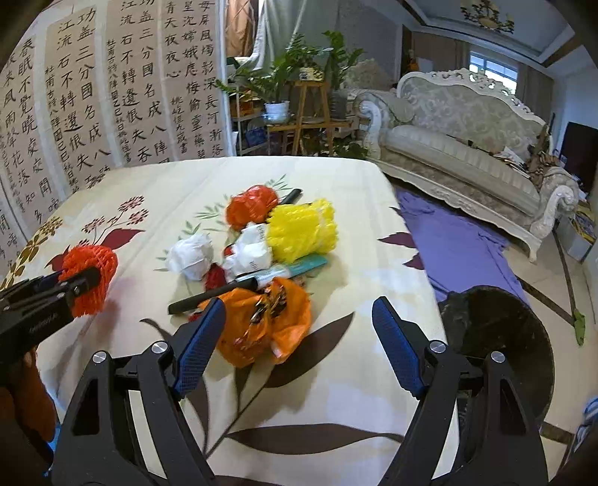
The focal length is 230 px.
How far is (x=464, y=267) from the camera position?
102.6 cm

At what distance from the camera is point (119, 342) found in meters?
0.150

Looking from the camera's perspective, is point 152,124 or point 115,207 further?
point 152,124

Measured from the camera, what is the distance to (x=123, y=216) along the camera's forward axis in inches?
12.09

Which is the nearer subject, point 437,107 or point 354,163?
point 354,163

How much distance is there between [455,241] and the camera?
1179 millimetres

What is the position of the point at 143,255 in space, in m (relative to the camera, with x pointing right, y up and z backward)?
(-0.193, -0.018, -0.238)

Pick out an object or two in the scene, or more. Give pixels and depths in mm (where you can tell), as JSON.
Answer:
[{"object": "pale sofa", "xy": [467, 149], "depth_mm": 1184}, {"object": "teal wrapper", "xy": [307, 267], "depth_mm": 207}, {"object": "black tube", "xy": [212, 295]}, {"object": "purple cloth", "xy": [455, 243], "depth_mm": 1168}, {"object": "calligraphy screen", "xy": [93, 93]}, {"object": "orange-red bag", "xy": [250, 206], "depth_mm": 248}]

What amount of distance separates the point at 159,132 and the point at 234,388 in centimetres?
114.8

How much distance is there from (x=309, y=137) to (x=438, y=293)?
1.241 meters

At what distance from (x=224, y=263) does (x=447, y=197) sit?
1.667 meters

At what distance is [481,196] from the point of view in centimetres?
119.1

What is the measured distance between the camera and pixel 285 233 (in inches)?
7.71

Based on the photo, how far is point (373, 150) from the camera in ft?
5.350

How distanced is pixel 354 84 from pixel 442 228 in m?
2.469

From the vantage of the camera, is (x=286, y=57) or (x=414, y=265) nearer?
(x=414, y=265)

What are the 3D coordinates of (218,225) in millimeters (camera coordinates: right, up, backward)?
(-104, 21, -284)

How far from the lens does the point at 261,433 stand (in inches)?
4.43
